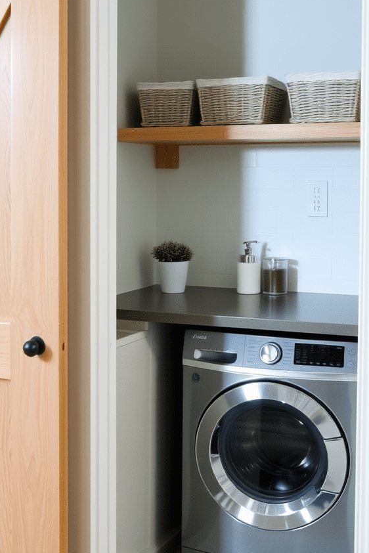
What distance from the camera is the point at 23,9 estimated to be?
1971 millimetres

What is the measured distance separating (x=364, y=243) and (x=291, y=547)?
4.43 ft

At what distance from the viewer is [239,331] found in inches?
107

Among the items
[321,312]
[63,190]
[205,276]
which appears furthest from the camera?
[205,276]

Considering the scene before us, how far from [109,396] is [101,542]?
41 centimetres

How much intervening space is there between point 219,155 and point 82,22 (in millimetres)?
1303

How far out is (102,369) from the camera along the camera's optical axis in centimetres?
216

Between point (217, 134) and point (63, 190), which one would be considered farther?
point (217, 134)

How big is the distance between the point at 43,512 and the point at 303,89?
1641 millimetres

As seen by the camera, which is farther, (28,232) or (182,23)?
(182,23)

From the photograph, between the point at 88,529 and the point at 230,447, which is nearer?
the point at 88,529

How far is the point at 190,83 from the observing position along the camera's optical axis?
9.63 feet

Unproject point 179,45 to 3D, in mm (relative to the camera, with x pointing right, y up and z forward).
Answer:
(-22, 1013, 3352)

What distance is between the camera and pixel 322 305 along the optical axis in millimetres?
2861

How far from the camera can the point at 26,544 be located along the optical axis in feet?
6.86

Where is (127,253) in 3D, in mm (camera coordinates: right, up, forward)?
(-231, 92, 3100)

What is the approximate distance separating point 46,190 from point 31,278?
0.77ft

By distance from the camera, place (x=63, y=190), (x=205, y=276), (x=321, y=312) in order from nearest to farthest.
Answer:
(x=63, y=190)
(x=321, y=312)
(x=205, y=276)

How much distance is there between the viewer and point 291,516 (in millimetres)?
2675

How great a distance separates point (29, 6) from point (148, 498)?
178cm

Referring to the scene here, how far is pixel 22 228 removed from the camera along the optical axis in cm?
203

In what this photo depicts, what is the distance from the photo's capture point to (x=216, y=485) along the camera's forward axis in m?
2.78

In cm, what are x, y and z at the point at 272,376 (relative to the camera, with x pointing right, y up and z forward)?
(30, -34, 264)
